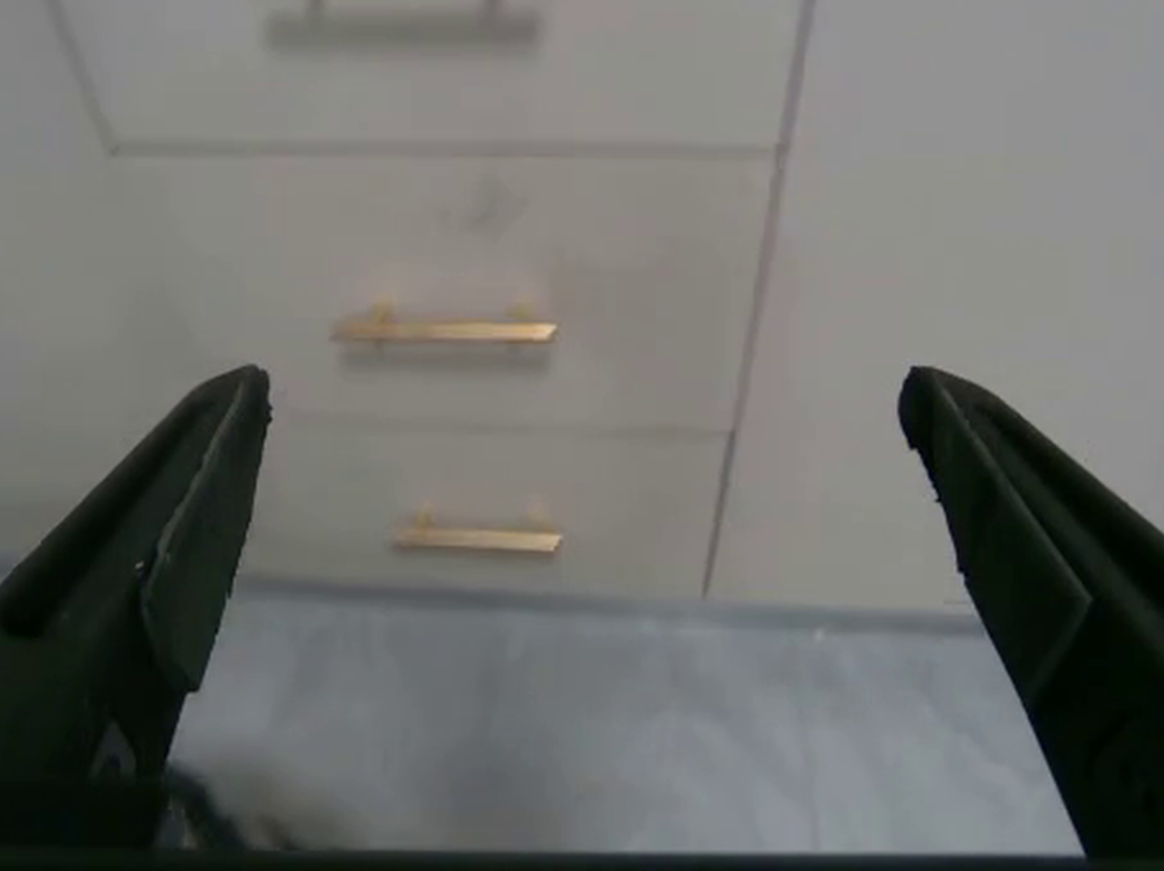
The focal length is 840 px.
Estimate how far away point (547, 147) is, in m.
0.493
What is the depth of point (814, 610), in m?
0.868
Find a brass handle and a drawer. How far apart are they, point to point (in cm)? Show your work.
Brass handle: at (375, 329), depth ≈ 59.2 cm
Drawer: at (616, 49), depth ≈ 44.9 cm
Offset in the image plane ≈ 20.7 cm
Depth offset = 59.2 - 44.9 = 14.3 cm
Total distance = sqrt(offset in the image plane^2 + depth offset^2) = sqrt(20.7^2 + 14.3^2) = 25.2 cm
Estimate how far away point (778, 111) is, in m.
0.464
